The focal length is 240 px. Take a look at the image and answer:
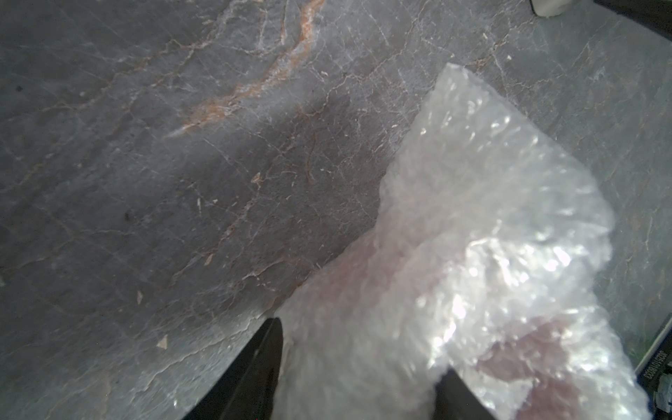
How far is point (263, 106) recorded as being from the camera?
0.131 m

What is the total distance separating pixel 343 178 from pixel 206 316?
0.103m

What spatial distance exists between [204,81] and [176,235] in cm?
7.5

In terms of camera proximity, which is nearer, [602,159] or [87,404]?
[87,404]

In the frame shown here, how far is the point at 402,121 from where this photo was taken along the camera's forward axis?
0.528 feet

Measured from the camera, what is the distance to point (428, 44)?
0.170 m

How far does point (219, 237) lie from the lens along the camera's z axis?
123mm

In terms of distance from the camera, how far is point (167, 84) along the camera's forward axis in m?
0.116

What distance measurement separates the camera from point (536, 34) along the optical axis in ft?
0.702

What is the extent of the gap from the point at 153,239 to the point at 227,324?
5.4 cm

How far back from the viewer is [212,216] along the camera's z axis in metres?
0.122

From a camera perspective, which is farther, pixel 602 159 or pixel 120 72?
pixel 602 159

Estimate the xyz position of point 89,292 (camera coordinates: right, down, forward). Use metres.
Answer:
(-0.112, 0.037, 0.105)

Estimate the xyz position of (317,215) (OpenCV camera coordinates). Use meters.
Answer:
(-0.012, 0.006, 0.140)

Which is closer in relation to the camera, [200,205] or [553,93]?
[200,205]

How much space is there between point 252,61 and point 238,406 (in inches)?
5.60

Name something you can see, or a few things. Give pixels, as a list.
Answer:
- mug (526, 356)

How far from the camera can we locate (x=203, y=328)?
0.393ft
